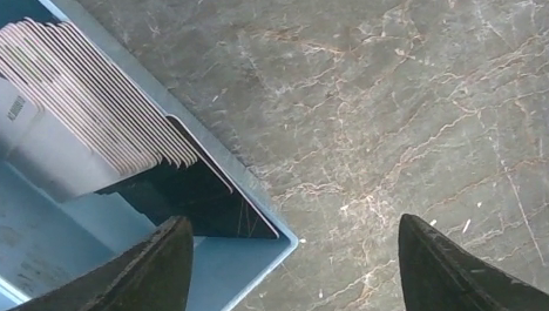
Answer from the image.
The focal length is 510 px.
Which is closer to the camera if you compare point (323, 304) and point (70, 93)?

point (70, 93)

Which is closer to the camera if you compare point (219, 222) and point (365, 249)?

point (219, 222)

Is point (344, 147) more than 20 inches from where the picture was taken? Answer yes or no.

no

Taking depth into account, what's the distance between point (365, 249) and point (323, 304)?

1.4 inches

